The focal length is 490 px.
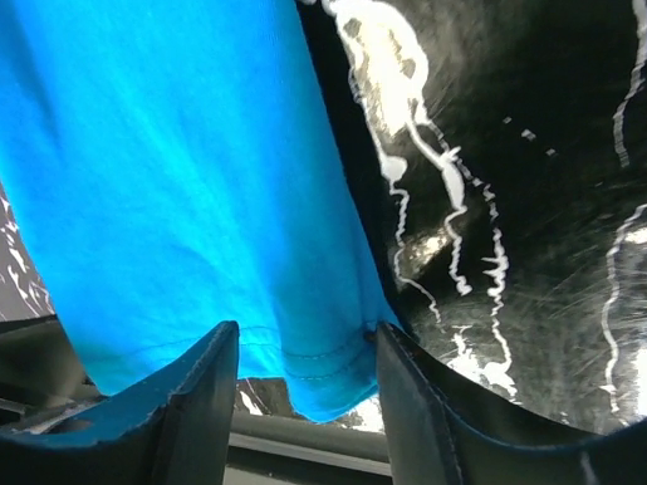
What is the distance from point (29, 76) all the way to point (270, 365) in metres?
0.12

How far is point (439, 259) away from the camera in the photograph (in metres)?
0.14

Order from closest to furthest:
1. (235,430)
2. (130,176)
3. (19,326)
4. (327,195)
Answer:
1. (327,195)
2. (130,176)
3. (19,326)
4. (235,430)

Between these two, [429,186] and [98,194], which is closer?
[429,186]

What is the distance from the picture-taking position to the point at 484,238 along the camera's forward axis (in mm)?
126

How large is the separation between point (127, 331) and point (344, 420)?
8.9 centimetres

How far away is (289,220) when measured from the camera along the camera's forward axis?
128mm

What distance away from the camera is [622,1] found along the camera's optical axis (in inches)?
3.60

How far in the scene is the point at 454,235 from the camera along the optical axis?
0.13 meters

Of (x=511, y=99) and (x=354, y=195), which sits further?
(x=354, y=195)

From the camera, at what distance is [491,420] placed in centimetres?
7.5

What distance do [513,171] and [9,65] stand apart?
141mm

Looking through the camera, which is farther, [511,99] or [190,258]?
[190,258]

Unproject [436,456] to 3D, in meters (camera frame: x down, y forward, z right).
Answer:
(0.034, 0.077, 0.018)

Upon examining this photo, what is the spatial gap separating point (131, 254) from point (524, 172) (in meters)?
0.12

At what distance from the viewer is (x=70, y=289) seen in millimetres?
177

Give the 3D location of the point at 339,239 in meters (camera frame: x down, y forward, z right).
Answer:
(-0.001, 0.129, 0.004)

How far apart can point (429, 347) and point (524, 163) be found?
0.07 meters

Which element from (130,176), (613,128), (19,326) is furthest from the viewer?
(19,326)

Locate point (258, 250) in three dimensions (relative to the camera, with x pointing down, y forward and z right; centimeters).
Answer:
(0.2, 13.6, -1.8)

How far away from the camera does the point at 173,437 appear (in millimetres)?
76

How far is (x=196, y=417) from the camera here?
3.59 inches

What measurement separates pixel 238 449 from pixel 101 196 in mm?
164
